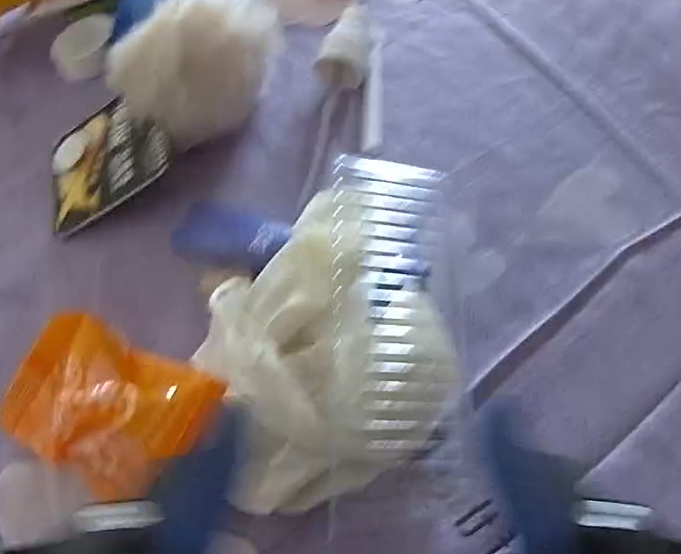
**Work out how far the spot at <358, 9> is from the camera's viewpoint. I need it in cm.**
26.0

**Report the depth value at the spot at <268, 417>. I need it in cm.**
15.3

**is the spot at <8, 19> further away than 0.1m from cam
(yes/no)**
yes

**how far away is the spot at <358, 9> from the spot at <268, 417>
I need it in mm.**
212

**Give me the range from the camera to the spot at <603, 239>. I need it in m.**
0.199

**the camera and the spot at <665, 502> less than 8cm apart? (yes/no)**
no

